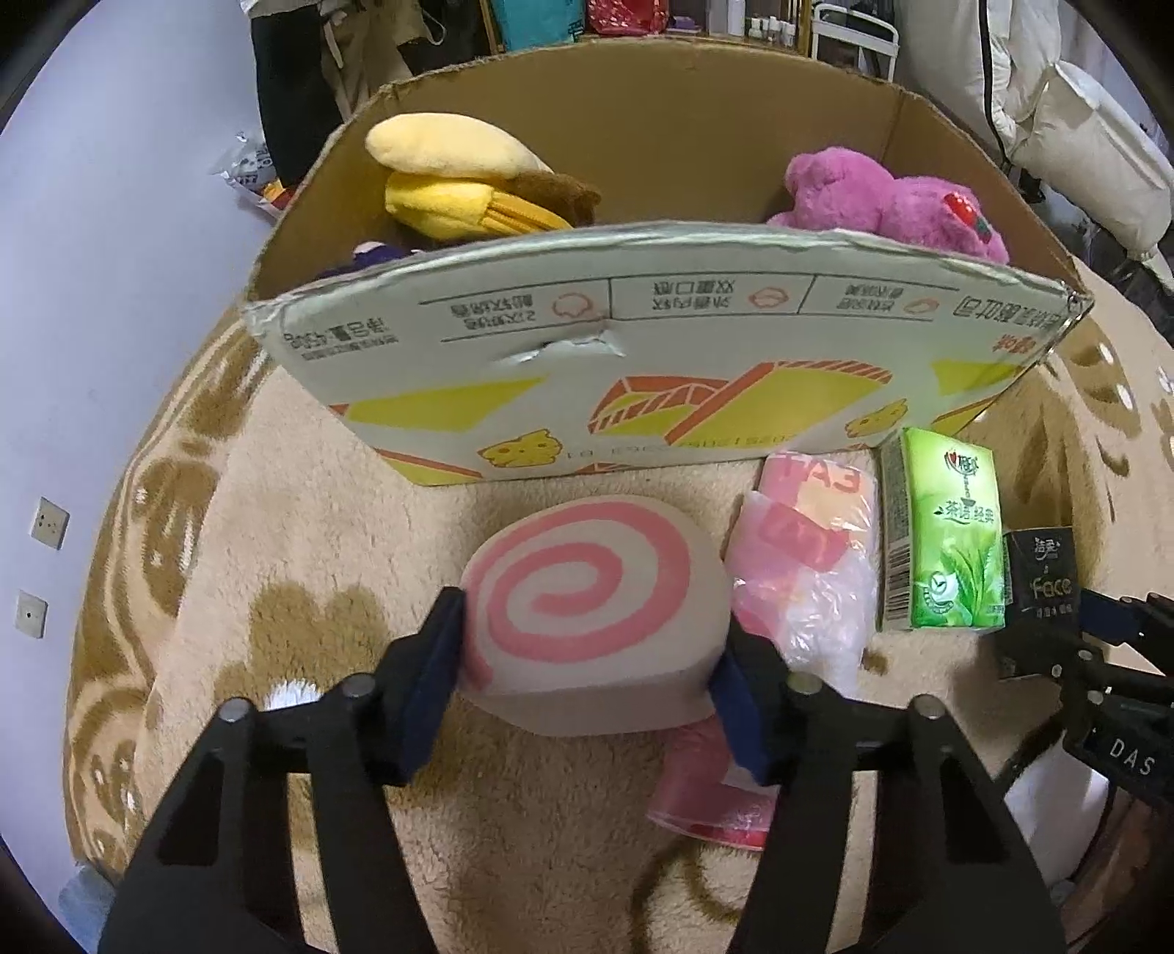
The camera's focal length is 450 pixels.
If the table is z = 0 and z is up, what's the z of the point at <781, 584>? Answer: About 21 millimetres.
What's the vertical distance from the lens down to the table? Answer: About 154 millimetres.
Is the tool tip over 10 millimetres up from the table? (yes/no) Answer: Yes.
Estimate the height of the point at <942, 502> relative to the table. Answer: About 31 millimetres.
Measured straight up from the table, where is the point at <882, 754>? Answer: About 76 millimetres.
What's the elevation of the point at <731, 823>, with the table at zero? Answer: About 18 millimetres.
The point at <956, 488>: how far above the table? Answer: About 31 millimetres.
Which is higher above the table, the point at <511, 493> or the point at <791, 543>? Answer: The point at <791, 543>.
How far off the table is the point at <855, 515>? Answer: About 19 millimetres.
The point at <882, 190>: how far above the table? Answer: About 90 millimetres.
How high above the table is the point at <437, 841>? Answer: About 0 millimetres.
